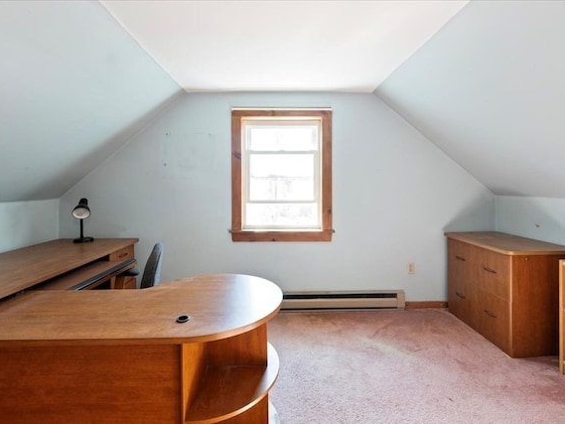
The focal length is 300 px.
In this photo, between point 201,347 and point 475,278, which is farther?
point 475,278

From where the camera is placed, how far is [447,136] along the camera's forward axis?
110 inches

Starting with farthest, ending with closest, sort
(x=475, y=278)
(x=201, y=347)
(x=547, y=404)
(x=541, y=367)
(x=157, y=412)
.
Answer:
(x=475, y=278) → (x=541, y=367) → (x=547, y=404) → (x=201, y=347) → (x=157, y=412)

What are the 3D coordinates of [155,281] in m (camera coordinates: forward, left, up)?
(1.93, 0.82, -0.45)

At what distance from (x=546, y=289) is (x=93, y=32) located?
3.45 metres

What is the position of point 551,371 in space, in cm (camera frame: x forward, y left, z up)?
(209, -186, -110)

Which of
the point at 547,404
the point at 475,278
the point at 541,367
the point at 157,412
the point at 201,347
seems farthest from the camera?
the point at 475,278

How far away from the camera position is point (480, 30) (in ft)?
5.40

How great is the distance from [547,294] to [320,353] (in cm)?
176

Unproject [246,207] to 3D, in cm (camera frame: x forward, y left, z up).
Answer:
(321, 38, 5)

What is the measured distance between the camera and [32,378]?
1.07 metres

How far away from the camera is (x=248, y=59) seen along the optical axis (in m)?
2.25

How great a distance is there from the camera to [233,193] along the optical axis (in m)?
3.11

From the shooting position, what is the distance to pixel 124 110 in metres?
2.45

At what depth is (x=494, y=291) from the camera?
242cm

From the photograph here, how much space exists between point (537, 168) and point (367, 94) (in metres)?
1.60

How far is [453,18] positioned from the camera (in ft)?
5.67

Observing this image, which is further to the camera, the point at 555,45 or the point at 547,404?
the point at 547,404

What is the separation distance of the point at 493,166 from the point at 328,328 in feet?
6.81

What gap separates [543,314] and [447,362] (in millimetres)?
836

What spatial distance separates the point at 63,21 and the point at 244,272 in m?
2.39

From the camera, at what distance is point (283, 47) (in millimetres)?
2068

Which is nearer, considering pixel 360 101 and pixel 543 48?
pixel 543 48
